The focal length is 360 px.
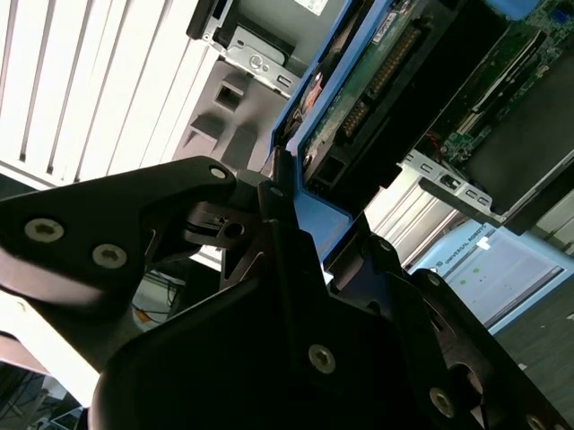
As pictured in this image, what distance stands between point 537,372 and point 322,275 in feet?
8.331

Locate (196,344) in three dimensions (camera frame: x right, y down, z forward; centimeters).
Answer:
(-1.6, 2.5, 6.6)

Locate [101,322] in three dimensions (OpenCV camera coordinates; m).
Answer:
(-0.036, 0.022, 0.070)

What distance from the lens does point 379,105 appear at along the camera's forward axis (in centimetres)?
12.3

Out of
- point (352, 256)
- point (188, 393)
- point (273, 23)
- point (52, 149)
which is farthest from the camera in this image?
point (52, 149)

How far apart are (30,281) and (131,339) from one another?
0.021 m

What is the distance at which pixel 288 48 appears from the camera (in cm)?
28.3

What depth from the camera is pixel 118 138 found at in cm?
49.6

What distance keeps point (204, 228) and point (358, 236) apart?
60 millimetres

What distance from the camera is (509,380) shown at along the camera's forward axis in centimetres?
9.2

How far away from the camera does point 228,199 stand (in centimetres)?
11.1

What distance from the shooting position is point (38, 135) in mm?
499

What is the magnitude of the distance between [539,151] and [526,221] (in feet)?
0.241

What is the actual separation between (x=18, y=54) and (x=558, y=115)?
63.1 centimetres

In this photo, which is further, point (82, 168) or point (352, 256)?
point (82, 168)

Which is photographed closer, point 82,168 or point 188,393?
point 188,393

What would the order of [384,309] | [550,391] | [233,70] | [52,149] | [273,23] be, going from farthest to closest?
[550,391]
[52,149]
[233,70]
[273,23]
[384,309]

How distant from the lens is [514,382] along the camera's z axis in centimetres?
9.2

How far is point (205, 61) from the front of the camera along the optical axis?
440mm

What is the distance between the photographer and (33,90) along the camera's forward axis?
465 mm

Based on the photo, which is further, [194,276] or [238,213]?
[194,276]

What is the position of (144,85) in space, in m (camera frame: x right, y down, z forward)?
(-0.183, -0.164, 0.457)

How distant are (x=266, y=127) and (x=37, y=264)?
430 mm
